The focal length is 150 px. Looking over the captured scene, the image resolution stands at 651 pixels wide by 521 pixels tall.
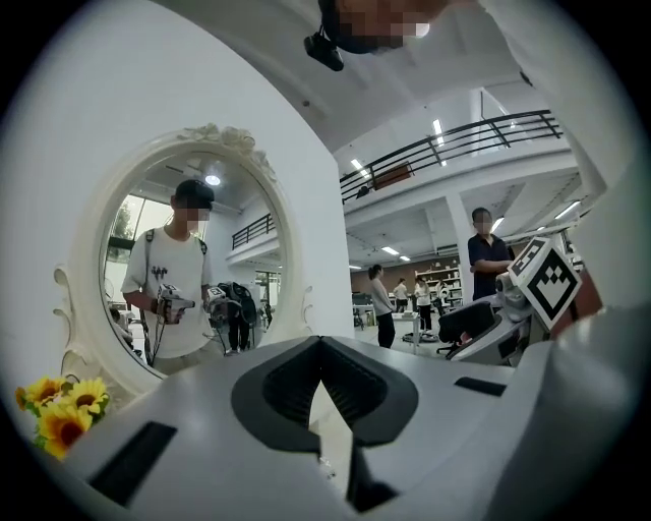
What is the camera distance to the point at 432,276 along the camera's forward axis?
496.0 cm

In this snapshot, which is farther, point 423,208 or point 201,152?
point 423,208

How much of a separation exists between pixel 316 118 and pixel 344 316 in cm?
473.5

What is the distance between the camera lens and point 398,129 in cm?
303.3

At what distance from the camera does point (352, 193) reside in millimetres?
3370

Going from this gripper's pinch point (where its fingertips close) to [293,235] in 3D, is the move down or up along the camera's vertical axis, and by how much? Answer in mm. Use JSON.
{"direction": "up", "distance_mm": 133}

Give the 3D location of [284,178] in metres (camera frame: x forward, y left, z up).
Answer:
(0.494, 0.133, 0.291)

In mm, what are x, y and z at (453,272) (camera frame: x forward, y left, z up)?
(4618, -4821, -415)

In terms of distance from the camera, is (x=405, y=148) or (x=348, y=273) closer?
(x=348, y=273)

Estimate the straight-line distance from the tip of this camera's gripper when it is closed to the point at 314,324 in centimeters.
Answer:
43.0

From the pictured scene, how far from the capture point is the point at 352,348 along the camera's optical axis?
85 millimetres

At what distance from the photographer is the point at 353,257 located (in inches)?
186.62

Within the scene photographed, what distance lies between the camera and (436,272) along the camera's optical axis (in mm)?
4885

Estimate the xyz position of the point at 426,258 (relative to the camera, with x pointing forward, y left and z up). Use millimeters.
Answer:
(5055, -3895, 74)

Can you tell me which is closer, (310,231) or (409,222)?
(310,231)

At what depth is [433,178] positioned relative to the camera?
188.1cm

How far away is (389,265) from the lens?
5217 mm

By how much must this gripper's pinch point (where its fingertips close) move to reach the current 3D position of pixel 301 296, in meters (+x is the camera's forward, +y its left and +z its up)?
(0.342, 0.070, -0.054)

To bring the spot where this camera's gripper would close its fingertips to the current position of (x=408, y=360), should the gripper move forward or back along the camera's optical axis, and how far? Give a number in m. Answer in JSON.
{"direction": "back", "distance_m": 0.046}

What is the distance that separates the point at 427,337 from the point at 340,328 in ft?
11.77

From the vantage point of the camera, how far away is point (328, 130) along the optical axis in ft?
10.90

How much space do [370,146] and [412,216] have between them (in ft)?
8.05

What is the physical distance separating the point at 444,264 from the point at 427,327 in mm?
2812

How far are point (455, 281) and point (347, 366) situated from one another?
262.73 inches

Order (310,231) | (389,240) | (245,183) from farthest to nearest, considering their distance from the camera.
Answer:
1. (389,240)
2. (310,231)
3. (245,183)

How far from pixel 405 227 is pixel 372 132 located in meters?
2.67

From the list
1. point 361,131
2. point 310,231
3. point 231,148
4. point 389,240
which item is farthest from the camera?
point 389,240
